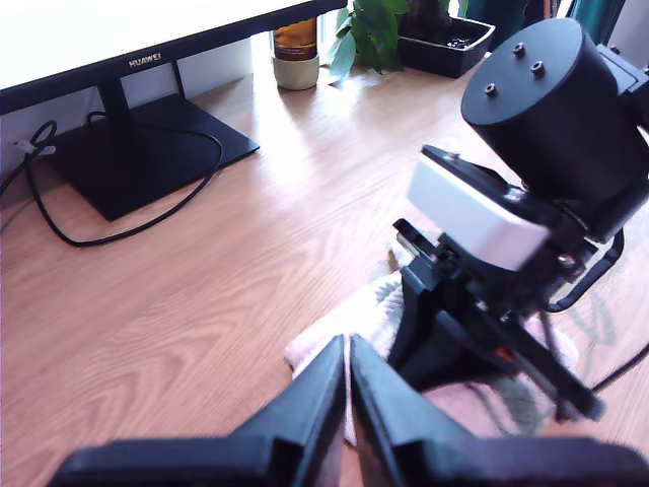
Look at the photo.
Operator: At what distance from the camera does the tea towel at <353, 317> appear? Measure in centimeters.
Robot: approximately 33.9 cm
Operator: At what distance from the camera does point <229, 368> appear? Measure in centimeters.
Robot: approximately 31.5 cm
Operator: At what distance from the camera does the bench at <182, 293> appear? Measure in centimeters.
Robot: approximately 36.5 cm
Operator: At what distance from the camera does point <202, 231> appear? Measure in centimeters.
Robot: approximately 42.0 cm
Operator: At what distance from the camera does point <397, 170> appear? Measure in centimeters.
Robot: approximately 49.6 cm
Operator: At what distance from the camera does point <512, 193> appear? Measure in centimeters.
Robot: approximately 21.0 cm
